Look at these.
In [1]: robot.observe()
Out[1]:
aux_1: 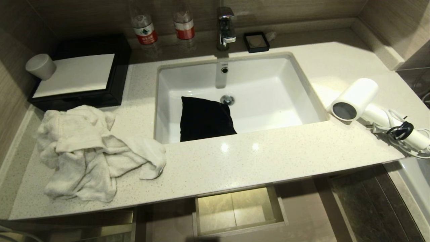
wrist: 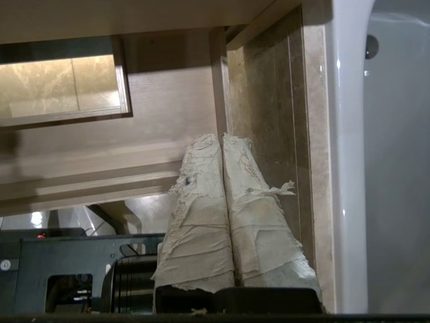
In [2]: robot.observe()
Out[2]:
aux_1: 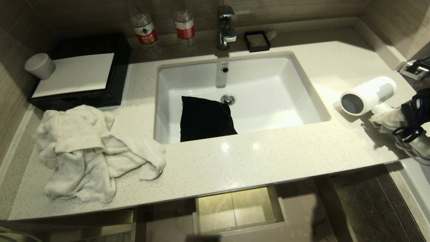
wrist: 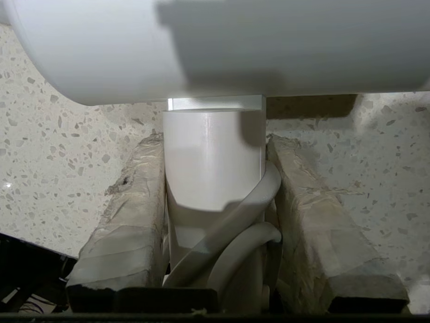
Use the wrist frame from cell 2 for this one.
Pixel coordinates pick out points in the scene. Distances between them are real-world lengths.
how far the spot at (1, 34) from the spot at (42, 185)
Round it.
9 centimetres.
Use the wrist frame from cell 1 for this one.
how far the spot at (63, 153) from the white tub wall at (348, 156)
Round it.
74 centimetres.
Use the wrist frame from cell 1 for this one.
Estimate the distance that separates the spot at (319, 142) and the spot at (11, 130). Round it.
80 centimetres.
